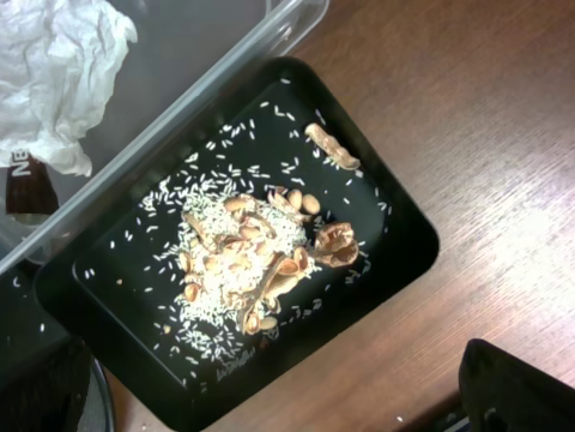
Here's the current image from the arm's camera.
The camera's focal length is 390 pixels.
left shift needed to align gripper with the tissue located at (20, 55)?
Yes.
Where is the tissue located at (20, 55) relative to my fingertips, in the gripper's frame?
Left by 15.7 centimeters / up by 6.1 centimeters / forward by 18.5 centimeters.
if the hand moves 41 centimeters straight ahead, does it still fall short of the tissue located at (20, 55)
No.
